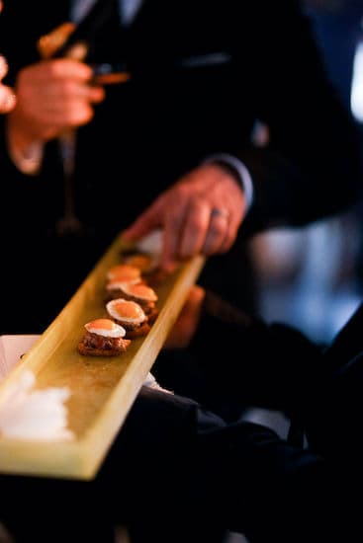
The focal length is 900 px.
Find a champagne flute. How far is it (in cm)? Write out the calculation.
Position in the image: (69, 134)
Edge pixels: (69, 233), (75, 26)
Size in pixels = sqrt((75 - 69)**2 + (233 - 26)**2) = 207 px
Physical size ~ 23.4 cm
Distance from the camera = focal length * physical size / size in pixels = 900 * 23.4 / 207 = 101.7 cm
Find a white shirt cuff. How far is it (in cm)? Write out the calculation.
Position in the image: (238, 171)
Edge pixels: (221, 153), (252, 200)
Size in pixels = sqrt((252 - 221)**2 + (200 - 153)**2) = 56 px
Physical size ~ 6.4 cm
Distance from the camera = focal length * physical size / size in pixels = 900 * 6.4 / 56 = 102.9 cm
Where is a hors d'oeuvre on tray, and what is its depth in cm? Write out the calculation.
Position in the image: (103, 339)
Edge pixels: (78, 343), (130, 340)
Size in pixels = sqrt((130 - 78)**2 + (343 - 340)**2) = 52 px
Physical size ~ 4.1 cm
Distance from the camera = focal length * physical size / size in pixels = 900 * 4.1 / 52 = 71.0 cm
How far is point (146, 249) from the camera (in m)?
0.937
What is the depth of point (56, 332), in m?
0.721
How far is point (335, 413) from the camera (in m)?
0.688
